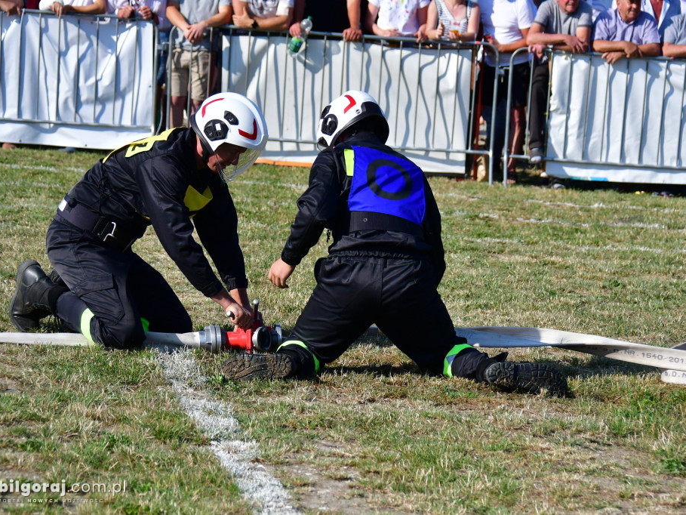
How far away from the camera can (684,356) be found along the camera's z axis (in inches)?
412

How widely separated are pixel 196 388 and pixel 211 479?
7.67 ft

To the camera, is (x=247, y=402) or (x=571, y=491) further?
(x=247, y=402)

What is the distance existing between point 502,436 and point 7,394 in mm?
2424

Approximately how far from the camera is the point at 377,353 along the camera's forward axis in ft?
38.0

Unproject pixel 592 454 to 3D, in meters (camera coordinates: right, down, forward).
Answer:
(1.13, 0.89, 8.31)

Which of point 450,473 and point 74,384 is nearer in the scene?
point 450,473

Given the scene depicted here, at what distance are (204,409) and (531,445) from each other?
1.64 m

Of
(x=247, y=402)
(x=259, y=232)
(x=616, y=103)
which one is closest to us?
(x=247, y=402)

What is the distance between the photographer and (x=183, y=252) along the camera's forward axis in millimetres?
10148

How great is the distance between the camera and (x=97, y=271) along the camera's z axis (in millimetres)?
11194

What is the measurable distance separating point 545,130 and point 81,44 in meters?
6.11

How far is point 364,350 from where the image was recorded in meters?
11.7

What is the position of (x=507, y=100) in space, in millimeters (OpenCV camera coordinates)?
(2128, -2025, 23752)

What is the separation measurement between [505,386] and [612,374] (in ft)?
4.21

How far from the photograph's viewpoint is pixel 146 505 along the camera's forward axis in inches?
266

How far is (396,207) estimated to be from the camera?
33.0ft

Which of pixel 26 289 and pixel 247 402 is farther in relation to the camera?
pixel 26 289

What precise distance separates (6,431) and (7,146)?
16483 mm

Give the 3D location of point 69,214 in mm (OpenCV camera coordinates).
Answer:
(-1721, -273, 11537)

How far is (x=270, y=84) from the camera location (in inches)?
945

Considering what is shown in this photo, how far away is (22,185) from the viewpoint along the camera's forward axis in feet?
65.2

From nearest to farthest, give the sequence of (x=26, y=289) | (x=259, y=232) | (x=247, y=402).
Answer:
(x=247, y=402), (x=26, y=289), (x=259, y=232)
